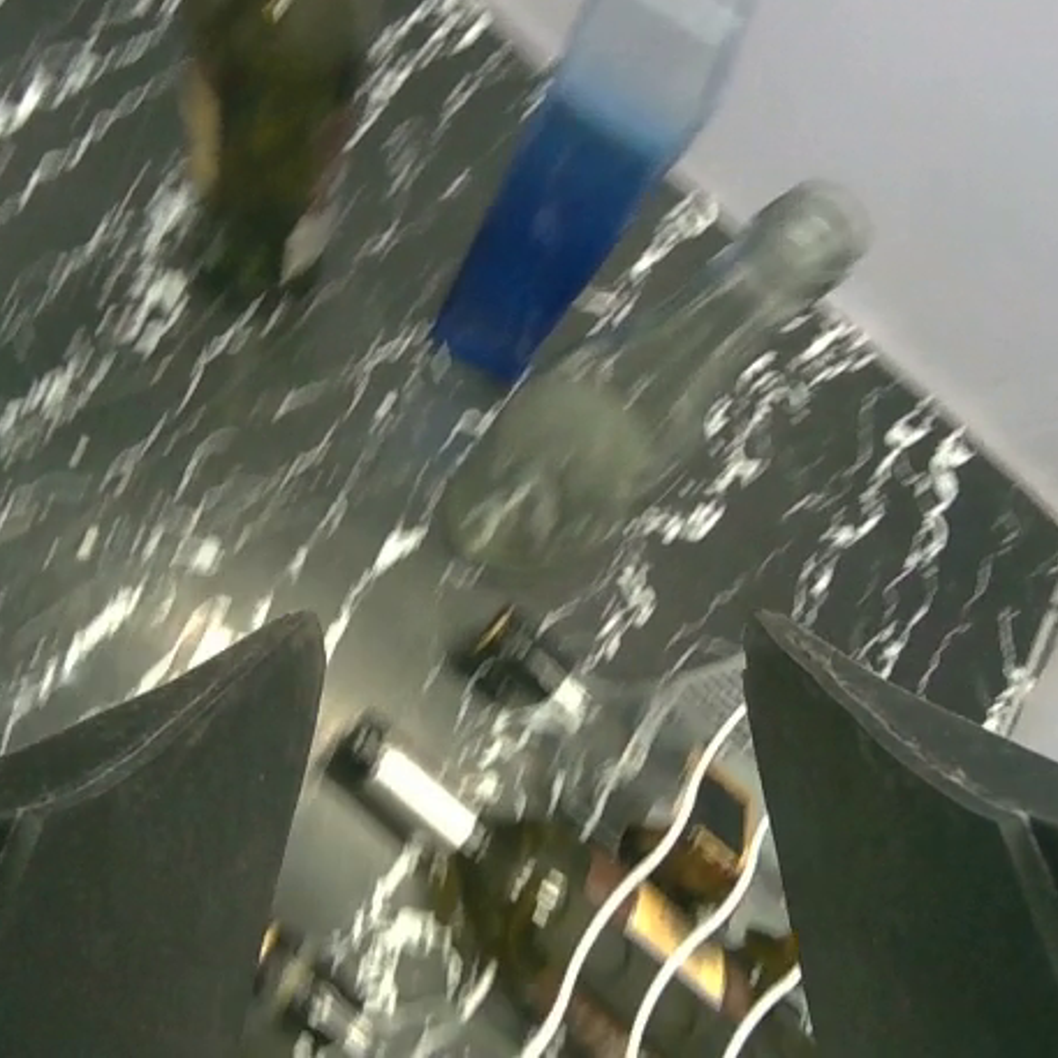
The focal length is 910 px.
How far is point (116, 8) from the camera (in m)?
0.54
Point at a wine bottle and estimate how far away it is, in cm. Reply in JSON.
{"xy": [278, 38], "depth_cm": 34.4}
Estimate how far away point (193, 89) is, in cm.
38.0
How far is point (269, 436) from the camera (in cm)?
49.7
